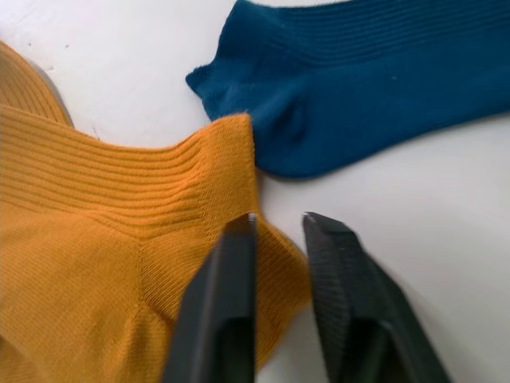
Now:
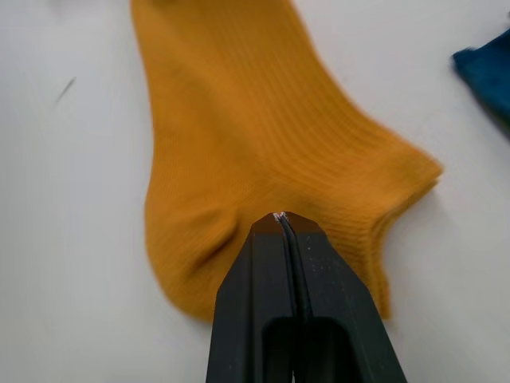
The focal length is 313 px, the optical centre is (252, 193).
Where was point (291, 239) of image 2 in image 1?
on the gripper
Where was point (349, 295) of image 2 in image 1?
on the gripper
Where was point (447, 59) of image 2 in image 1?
[181, 83]
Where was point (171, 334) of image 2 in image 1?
out of view
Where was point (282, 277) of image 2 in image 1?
on the gripper
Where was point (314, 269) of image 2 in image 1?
on the gripper
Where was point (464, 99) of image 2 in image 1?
[194, 122]
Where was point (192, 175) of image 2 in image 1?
out of view
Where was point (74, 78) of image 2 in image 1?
out of view
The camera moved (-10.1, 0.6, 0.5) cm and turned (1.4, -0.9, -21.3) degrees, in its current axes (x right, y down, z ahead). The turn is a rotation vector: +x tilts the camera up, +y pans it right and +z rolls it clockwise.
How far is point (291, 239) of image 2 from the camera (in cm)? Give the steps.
Match in image 1: it moves with the camera, so can't triangulate
Depth by eye ~ 7.6 cm
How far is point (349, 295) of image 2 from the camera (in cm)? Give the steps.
Match in image 1: it moves with the camera, so can't triangulate
Depth by eye ~ 6.1 cm
